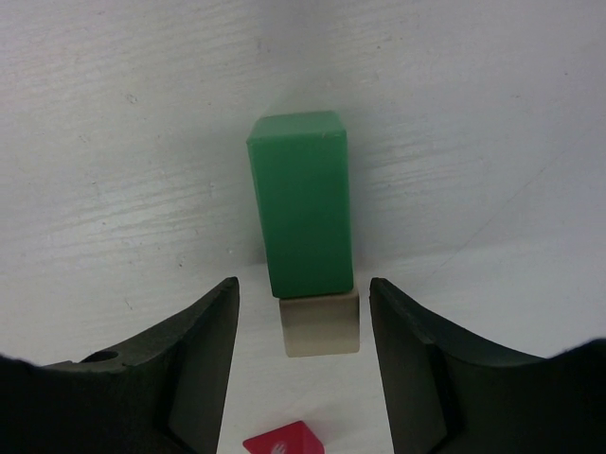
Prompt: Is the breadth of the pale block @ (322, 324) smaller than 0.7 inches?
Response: no

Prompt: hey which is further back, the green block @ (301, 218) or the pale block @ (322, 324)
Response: the pale block

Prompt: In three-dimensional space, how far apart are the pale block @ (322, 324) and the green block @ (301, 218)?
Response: 1.8 inches

